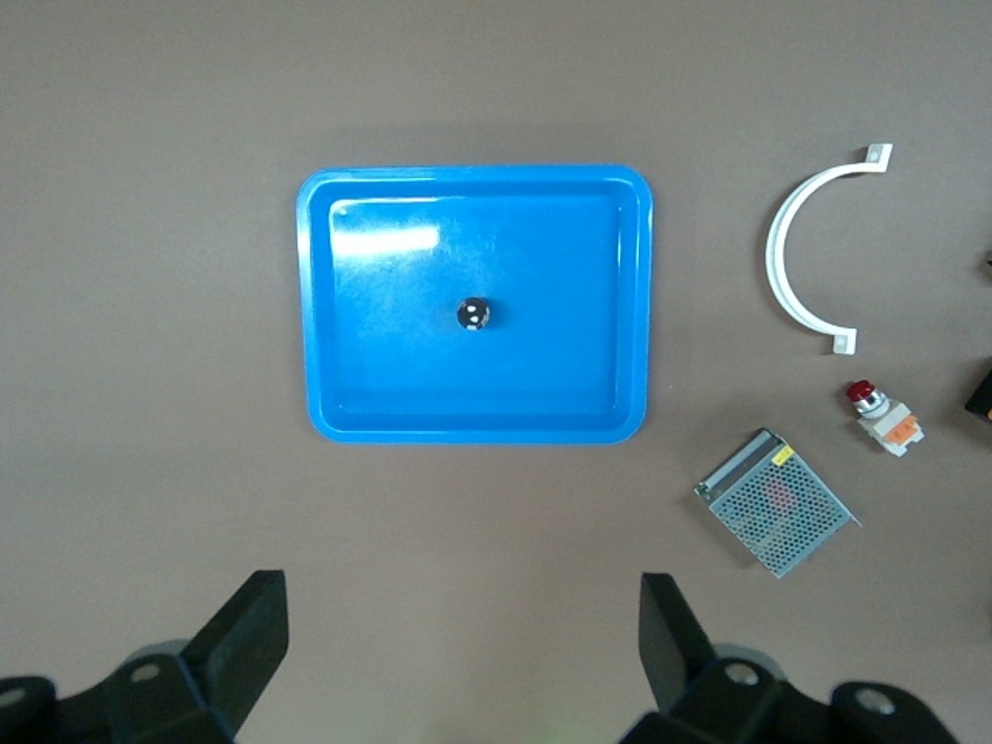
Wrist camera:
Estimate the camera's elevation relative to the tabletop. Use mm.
The camera is at 608 mm.
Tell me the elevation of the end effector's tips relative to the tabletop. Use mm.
I'd estimate 457 mm.
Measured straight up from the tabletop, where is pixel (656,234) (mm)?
Its height is 0 mm.
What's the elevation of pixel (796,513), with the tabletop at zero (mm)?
It's 36 mm up.
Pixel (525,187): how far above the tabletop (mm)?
It's 16 mm up.
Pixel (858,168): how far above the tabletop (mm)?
Its height is 22 mm.
